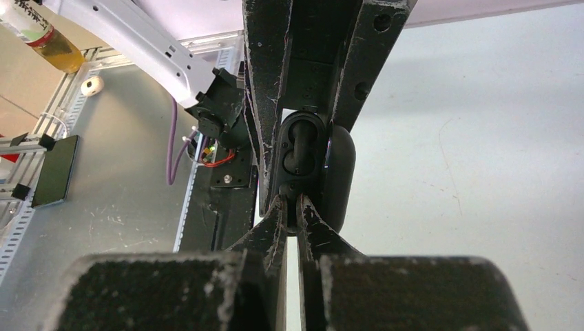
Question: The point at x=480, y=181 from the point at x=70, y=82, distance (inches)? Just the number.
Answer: 37.6

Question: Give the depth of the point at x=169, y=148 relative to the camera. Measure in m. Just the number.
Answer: 0.572

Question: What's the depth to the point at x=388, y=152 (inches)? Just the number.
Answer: 19.1

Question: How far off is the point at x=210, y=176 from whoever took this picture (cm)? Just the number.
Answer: 53.6

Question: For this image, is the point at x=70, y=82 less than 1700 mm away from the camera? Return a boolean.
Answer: true

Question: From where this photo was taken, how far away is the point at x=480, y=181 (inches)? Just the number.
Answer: 17.0

